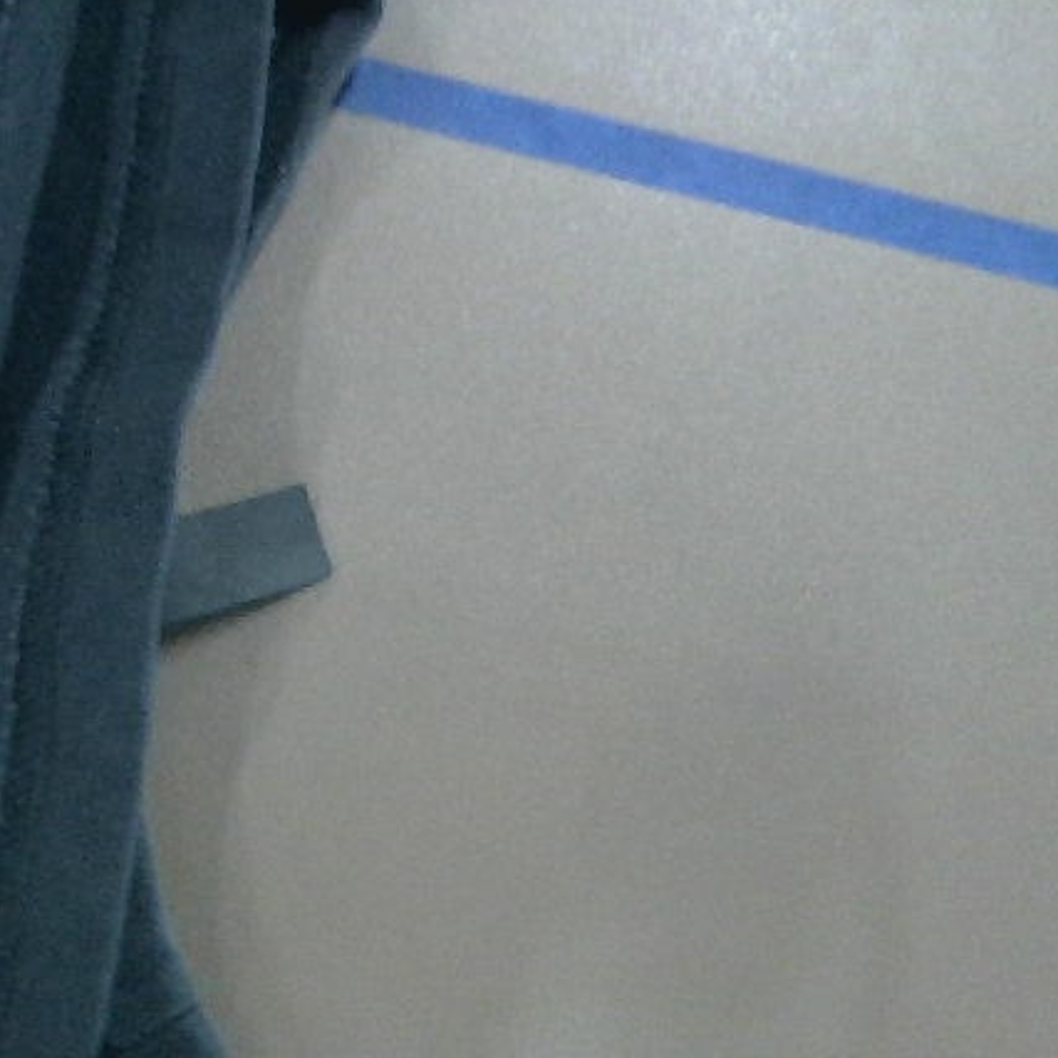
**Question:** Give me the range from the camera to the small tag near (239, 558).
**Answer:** 18.3 centimeters

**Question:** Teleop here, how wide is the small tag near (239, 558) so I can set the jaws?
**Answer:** 1.7 centimeters

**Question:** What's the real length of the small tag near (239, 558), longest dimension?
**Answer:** 2.6 centimeters

